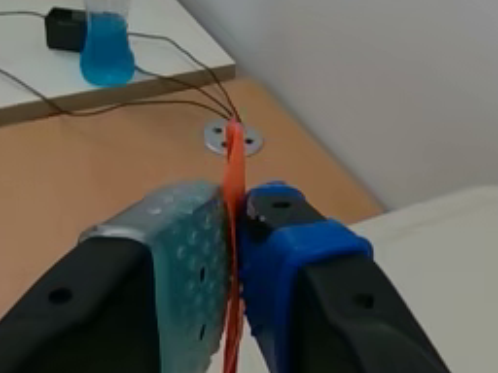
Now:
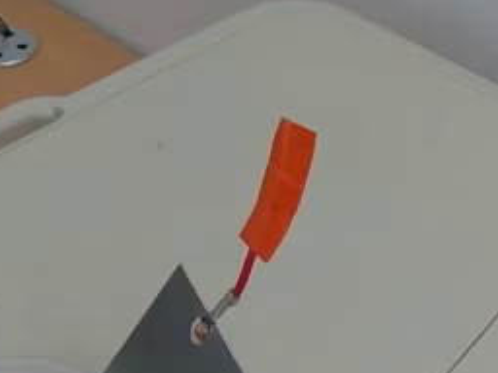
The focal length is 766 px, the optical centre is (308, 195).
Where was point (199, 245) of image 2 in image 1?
out of view
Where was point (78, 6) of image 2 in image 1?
[305, 114]
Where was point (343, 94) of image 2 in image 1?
out of view
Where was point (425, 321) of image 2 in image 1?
out of view
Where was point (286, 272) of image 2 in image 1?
out of view
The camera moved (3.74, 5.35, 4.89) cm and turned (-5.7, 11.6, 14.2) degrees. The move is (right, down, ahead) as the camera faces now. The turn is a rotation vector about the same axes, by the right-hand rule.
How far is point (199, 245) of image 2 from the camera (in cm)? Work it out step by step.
Same point in image 1: out of view, so can't triangulate
Depth by eye ≈ 38.5 cm
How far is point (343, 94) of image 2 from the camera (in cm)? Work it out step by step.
Same point in image 1: out of view, so can't triangulate
Depth by eye ≈ 48.7 cm
